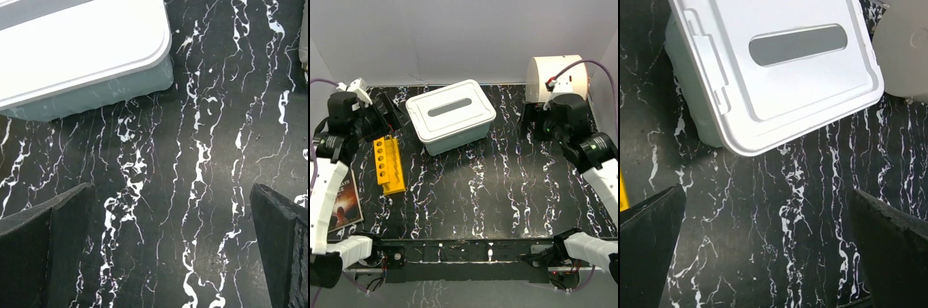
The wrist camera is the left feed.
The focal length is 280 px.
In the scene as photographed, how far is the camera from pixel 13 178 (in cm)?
51.5

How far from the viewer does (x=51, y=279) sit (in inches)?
4.11

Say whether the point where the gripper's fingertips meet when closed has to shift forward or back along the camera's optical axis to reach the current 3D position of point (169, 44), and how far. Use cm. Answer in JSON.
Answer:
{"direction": "forward", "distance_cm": 16.1}

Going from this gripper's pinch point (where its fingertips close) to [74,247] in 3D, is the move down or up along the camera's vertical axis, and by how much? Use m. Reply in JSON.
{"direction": "down", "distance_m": 0.022}

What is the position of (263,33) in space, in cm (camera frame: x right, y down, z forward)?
(17.2, -19.1, 42.1)

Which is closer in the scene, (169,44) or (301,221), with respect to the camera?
(301,221)

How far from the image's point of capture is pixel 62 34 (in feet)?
1.094

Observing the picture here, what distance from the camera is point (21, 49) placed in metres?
0.347

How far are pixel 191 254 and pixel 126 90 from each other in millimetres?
258

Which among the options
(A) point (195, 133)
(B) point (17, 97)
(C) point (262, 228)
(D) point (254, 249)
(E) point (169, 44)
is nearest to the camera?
(C) point (262, 228)

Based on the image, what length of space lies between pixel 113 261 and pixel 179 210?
0.133 metres

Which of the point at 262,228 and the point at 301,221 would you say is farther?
the point at 262,228

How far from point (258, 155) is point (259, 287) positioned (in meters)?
0.190

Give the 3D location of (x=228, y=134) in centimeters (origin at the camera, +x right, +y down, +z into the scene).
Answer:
(11.5, -3.0, 41.7)

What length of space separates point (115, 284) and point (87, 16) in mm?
377

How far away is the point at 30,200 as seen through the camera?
1.640 feet

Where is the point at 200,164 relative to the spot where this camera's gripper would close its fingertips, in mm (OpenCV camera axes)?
(62, -3, 275)

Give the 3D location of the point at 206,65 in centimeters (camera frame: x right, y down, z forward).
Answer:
(8.6, -14.3, 44.1)

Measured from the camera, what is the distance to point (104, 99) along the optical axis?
42.5 centimetres

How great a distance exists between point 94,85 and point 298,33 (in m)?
0.317

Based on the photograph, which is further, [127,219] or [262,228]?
[127,219]

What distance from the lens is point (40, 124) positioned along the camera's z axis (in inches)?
20.18

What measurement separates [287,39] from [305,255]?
1.389 feet

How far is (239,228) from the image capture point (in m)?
0.396

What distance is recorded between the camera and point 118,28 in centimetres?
31.5

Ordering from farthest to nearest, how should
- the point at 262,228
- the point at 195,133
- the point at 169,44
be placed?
the point at 195,133
the point at 169,44
the point at 262,228

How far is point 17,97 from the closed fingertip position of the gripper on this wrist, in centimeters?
27.2
